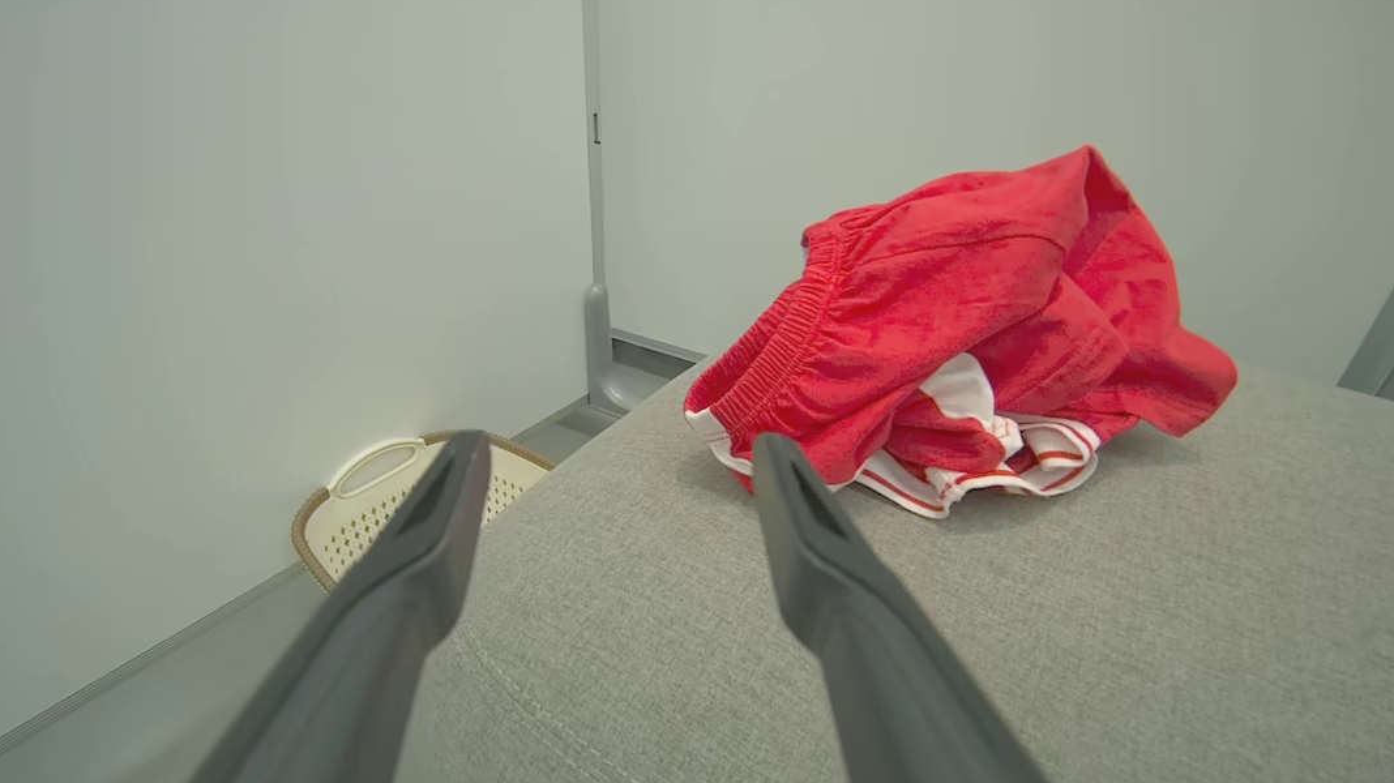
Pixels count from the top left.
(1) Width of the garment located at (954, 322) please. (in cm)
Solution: 14.3
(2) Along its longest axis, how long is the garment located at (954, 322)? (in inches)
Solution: 9.8
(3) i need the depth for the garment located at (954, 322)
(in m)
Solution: 0.268
